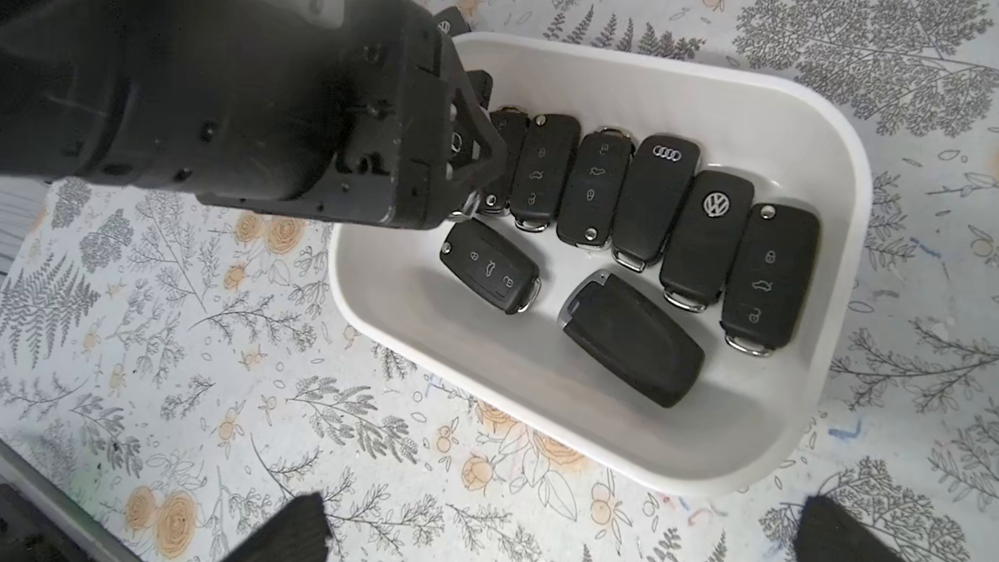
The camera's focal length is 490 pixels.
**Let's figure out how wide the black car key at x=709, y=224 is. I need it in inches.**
1.3 in

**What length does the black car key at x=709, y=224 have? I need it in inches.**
2.7 in

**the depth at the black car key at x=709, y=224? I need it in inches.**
9.7 in

